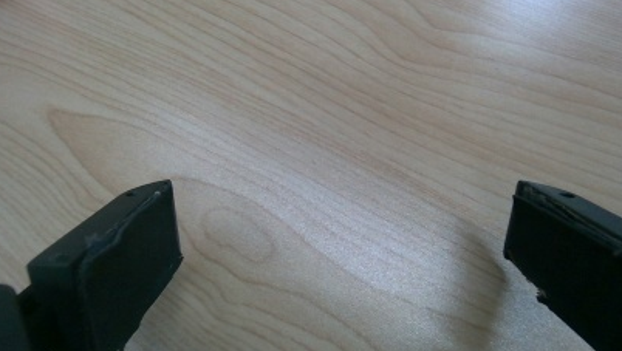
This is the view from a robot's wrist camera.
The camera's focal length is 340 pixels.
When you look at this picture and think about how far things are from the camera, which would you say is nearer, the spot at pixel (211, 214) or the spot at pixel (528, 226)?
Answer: spot at pixel (528, 226)
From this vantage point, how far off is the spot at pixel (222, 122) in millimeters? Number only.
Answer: 126
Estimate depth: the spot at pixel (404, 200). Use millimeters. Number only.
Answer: 112
